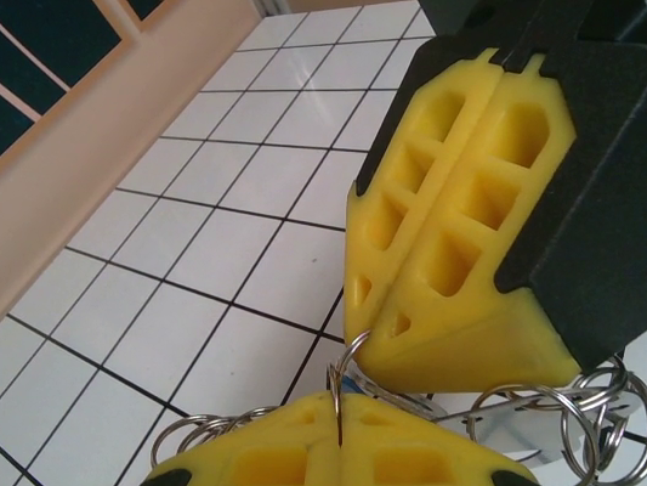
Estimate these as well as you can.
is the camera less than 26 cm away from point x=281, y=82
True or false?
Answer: False
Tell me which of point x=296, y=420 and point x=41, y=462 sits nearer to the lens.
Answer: point x=296, y=420
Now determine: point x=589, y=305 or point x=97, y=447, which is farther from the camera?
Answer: point x=97, y=447
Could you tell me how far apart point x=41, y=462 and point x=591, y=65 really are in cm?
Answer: 48.7
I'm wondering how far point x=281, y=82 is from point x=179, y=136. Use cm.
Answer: 16.0
